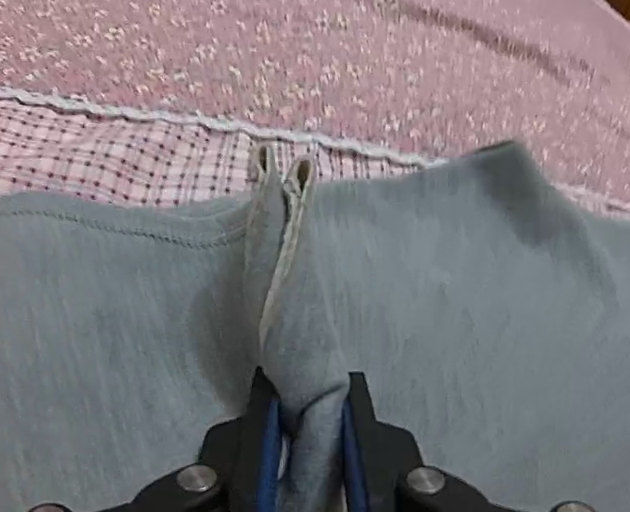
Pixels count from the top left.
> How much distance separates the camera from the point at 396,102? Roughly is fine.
0.26 m
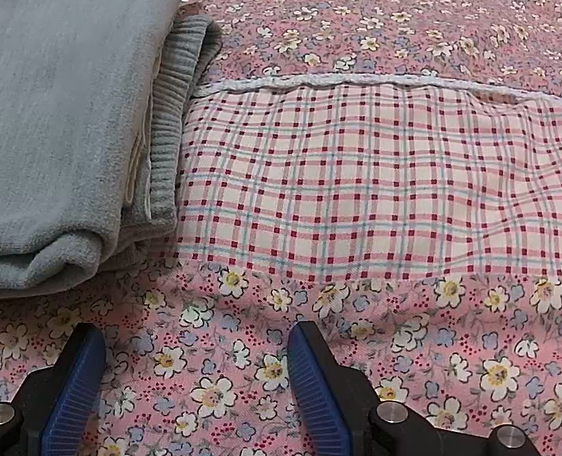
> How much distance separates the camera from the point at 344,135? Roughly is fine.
0.14 m
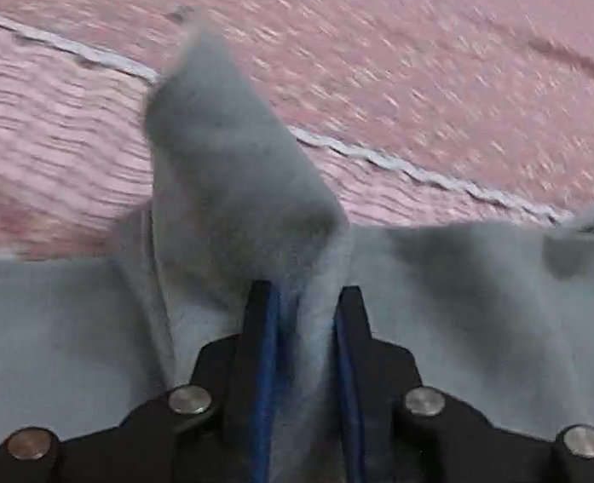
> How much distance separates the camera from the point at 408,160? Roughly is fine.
0.24 m
